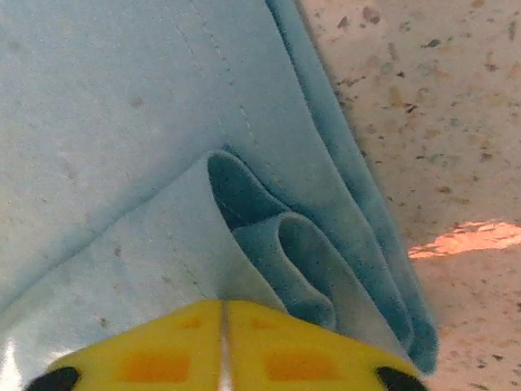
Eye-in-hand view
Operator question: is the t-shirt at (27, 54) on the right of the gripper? no
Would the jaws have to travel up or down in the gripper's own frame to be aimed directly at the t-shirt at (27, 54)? It's up in the gripper's frame.
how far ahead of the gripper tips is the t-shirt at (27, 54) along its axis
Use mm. 45 millimeters from the fingertips.
